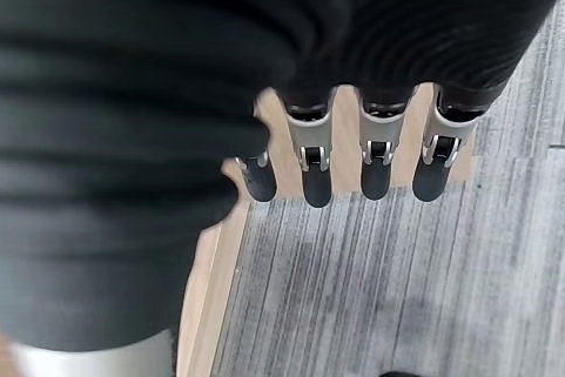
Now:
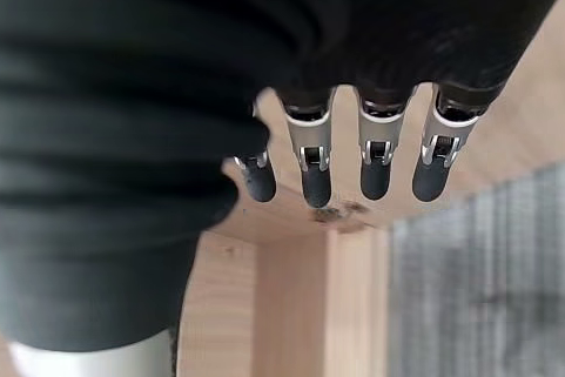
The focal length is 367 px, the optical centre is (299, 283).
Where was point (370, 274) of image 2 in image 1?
[223, 250]
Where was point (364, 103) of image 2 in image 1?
on the gripper
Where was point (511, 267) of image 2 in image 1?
[349, 272]
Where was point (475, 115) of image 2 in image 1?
on the gripper
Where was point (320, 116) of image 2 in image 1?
on the gripper
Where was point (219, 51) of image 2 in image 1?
on the gripper
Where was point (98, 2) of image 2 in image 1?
on the gripper
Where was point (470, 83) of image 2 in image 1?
on the gripper
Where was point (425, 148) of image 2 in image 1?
on the gripper
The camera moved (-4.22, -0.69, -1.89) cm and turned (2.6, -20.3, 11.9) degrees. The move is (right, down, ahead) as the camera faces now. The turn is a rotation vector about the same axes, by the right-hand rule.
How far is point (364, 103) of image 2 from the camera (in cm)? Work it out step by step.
In image 1: it moves with the camera, so can't triangulate
Depth by eye ~ 12.6 cm
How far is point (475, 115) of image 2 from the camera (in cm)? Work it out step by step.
In image 1: it moves with the camera, so can't triangulate
Depth by eye ~ 12.6 cm
